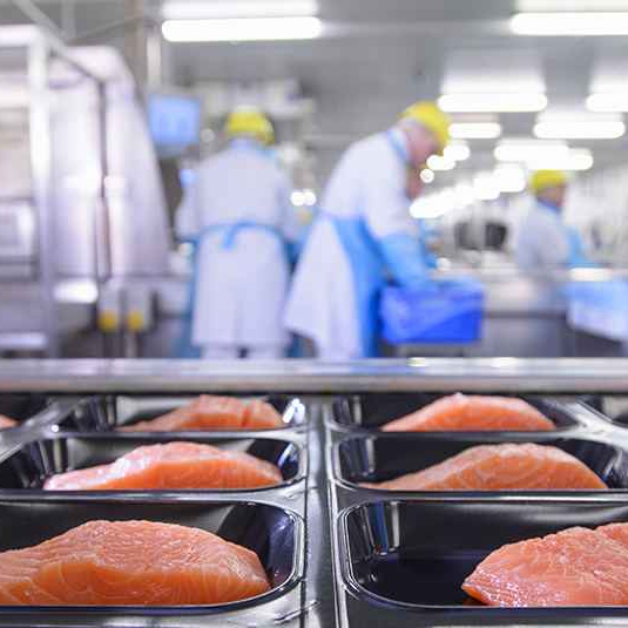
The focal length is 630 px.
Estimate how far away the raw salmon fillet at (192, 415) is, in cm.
132.7
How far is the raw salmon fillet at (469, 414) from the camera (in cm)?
128.6
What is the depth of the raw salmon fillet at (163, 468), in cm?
105.6
